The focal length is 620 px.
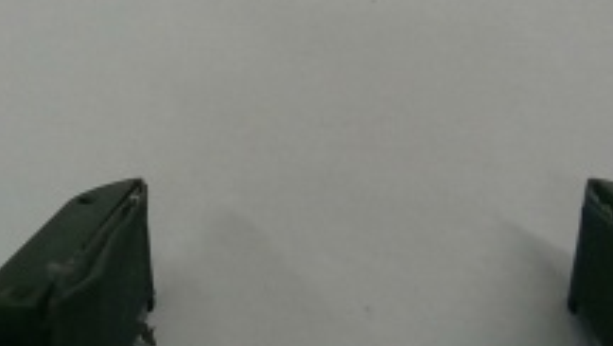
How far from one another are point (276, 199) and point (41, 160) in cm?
4.7

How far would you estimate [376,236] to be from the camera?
113mm

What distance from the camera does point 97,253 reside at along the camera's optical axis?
0.074m

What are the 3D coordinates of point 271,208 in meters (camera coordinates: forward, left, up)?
(0.116, 0.007, -0.007)

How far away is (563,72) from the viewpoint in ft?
0.432

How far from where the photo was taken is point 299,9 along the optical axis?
0.141 meters

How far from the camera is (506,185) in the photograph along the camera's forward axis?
4.64 inches

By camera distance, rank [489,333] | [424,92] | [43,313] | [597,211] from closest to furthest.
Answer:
[43,313] < [597,211] < [489,333] < [424,92]

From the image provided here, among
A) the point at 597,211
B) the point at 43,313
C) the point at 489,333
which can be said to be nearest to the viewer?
the point at 43,313

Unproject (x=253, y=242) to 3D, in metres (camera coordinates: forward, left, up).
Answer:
(0.112, 0.009, -0.013)

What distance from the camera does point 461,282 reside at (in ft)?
0.355

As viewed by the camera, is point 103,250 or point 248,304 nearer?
point 103,250

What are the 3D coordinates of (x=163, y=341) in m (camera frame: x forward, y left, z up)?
(0.104, 0.024, -0.028)

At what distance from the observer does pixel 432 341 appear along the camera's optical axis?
0.103 meters

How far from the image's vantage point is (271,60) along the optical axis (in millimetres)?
133

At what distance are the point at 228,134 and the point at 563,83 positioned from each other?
7.1cm

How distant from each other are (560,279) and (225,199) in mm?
62

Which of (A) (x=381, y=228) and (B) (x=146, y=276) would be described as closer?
(B) (x=146, y=276)

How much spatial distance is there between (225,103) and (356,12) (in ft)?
0.124

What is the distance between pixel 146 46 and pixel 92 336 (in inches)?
3.14

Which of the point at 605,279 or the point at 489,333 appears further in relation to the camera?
the point at 489,333

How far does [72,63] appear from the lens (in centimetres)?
13.3
